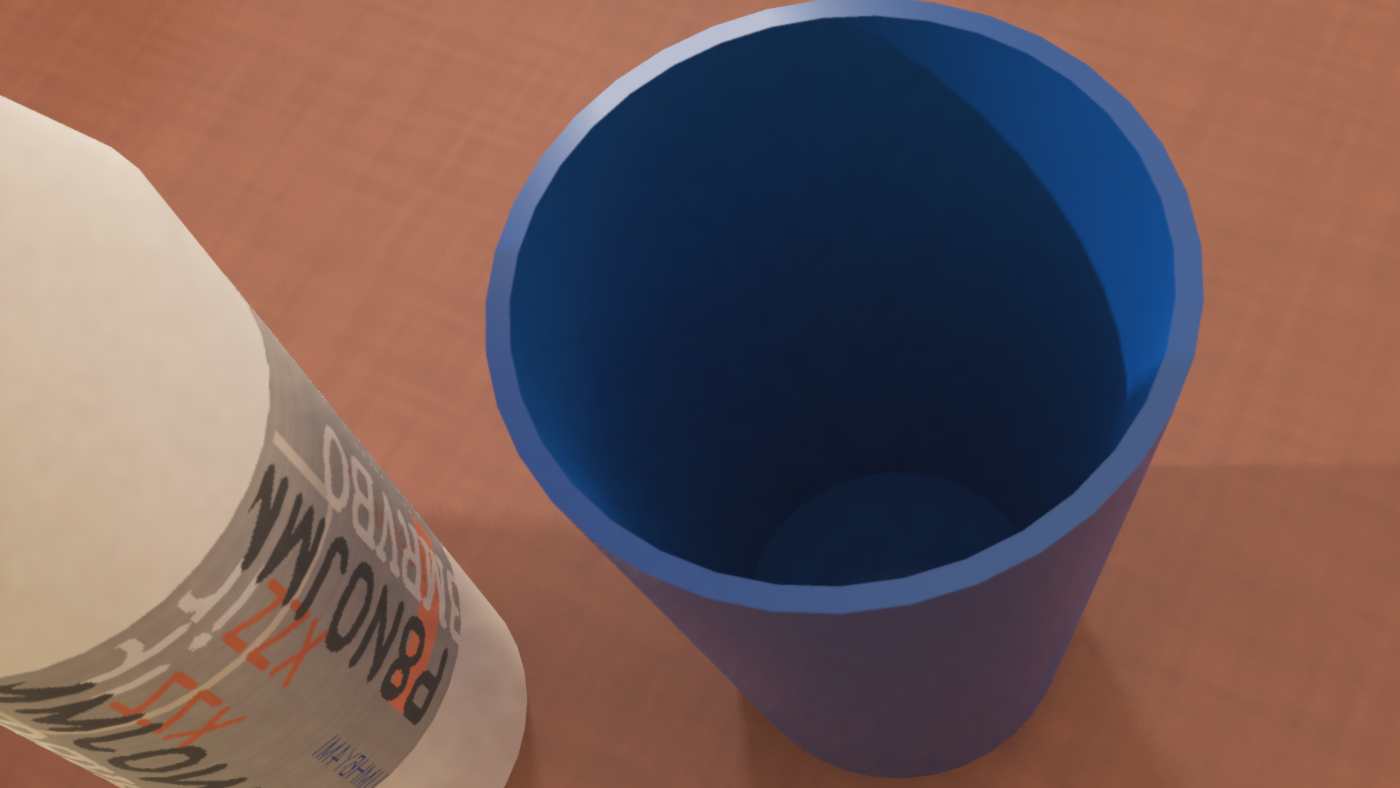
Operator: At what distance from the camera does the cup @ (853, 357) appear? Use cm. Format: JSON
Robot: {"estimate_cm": 26.6}
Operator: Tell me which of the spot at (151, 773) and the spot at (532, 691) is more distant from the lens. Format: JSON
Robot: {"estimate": "spot at (532, 691)"}
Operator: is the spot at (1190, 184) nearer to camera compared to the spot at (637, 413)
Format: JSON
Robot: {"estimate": false}
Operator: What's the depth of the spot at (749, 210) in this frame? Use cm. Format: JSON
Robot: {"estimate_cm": 23.2}
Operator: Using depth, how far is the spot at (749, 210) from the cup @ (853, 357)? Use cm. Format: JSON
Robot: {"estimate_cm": 4.3}
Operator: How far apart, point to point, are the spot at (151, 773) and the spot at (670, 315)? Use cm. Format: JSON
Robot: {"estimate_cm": 9.5}
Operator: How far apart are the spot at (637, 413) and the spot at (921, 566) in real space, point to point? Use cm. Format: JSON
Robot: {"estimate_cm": 7.5}
